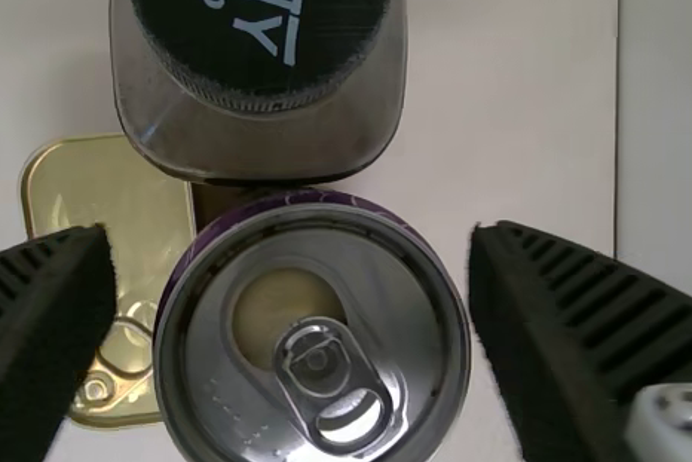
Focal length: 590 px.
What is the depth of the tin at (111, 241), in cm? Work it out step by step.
True size ≈ 9.9 cm
Edges: (97, 136), (136, 424)
Size in pixels = √((136 - 97)² + (424 - 136)²) = 291 px
Depth = focal length × true size / size in pixels = 590 × 9.9 / 291 = 20.1 cm
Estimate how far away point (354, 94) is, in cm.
11.3
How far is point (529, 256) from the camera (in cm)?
10.2
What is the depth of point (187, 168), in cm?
12.5
